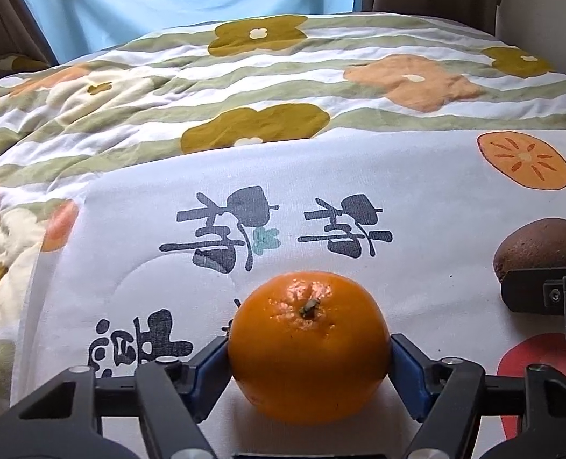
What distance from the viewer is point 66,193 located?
0.615 meters

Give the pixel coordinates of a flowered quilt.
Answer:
[263,85]

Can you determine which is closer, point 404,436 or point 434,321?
point 404,436

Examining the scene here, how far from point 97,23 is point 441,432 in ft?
5.354

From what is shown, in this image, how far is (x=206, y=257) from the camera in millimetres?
220

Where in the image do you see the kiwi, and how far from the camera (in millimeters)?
(546,249), 166 millimeters

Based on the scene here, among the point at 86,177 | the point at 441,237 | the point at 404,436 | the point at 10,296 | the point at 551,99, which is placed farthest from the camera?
the point at 551,99

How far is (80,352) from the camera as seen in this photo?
178 millimetres

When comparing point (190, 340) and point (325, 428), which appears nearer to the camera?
point (325, 428)

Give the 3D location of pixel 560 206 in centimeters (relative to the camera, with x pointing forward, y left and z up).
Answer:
(23.3, -19.5, 1.9)

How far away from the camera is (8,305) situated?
1.411 ft

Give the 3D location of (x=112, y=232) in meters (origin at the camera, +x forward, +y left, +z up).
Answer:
(0.239, 0.108, -0.001)

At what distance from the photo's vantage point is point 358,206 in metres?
0.243

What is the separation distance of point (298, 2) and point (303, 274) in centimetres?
151.7

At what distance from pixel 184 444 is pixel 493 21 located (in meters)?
1.656

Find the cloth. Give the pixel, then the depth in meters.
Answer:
[425,214], 0.235 meters

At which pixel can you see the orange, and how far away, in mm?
(309, 346), 120 mm

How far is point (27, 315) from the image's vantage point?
0.596 feet

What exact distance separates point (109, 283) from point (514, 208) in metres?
0.255

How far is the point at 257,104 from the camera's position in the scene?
72.9 centimetres

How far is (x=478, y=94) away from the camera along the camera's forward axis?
0.756 metres
